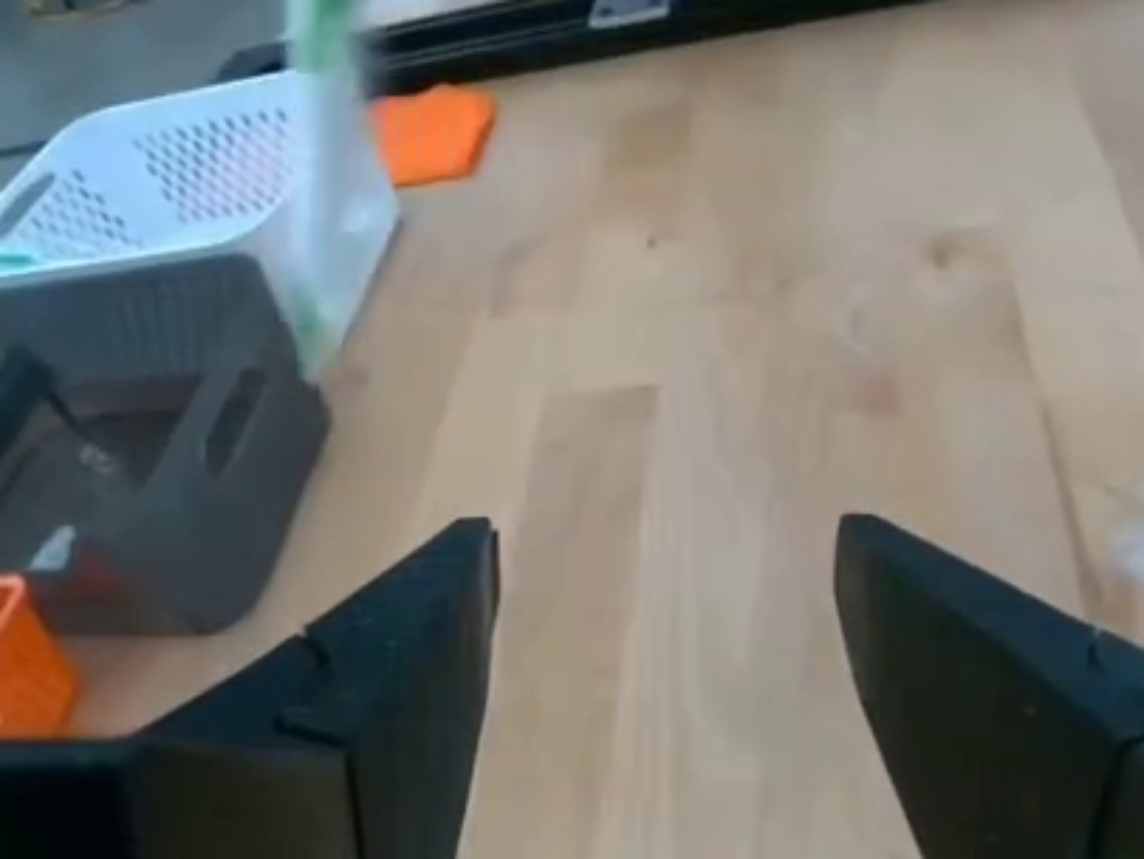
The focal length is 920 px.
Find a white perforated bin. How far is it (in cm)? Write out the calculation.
Pixel: (182, 176)
Edges: (33, 158), (388, 242)
Apparent span = √((388 − 33)² + (242 − 158)²) = 365 px
Real span ≈ 20.6 cm
Depth = focal length × real span / apparent span = 920 × 20.6 / 365 = 51.9 cm
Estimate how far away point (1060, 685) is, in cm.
6.5
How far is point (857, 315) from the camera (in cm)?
37.1
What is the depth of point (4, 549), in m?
0.419
